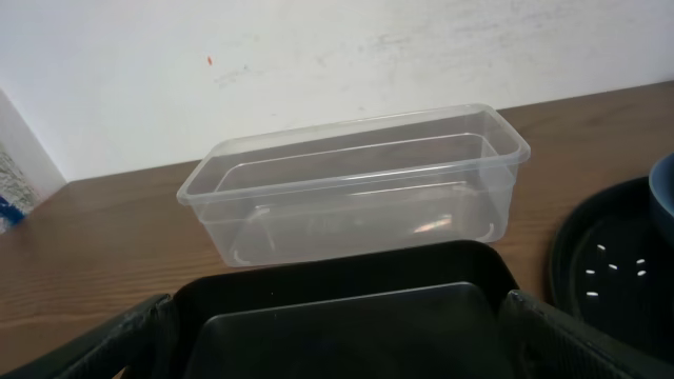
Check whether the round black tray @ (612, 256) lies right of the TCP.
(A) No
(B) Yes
(B)
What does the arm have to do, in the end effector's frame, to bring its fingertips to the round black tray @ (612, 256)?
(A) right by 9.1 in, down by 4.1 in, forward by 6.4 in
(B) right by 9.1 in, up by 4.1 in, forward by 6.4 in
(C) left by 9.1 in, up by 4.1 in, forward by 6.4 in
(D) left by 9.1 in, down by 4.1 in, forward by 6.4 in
(A)
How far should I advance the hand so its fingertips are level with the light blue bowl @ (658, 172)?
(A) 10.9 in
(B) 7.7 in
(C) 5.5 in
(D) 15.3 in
(B)
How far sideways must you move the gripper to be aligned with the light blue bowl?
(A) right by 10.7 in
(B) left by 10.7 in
(A)
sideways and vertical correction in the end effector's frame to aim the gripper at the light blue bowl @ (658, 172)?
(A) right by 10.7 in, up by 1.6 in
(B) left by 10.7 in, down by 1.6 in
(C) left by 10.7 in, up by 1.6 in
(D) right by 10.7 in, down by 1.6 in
(D)
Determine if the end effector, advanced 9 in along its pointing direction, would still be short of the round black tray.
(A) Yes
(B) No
(B)
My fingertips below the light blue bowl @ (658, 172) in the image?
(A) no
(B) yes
(B)
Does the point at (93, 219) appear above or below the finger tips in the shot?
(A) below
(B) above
(B)
